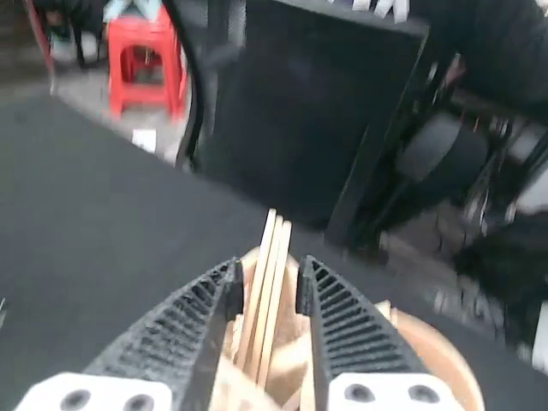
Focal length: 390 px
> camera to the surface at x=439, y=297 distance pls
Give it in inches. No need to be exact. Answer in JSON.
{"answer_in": 50}
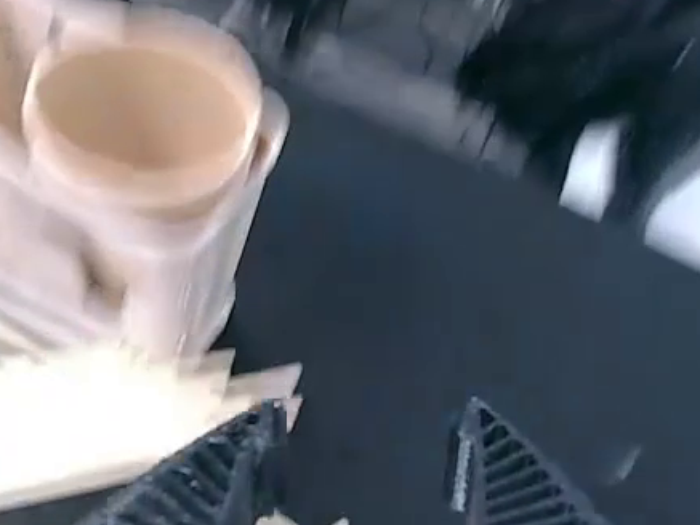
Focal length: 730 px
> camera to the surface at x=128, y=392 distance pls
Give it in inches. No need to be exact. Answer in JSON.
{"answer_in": 14}
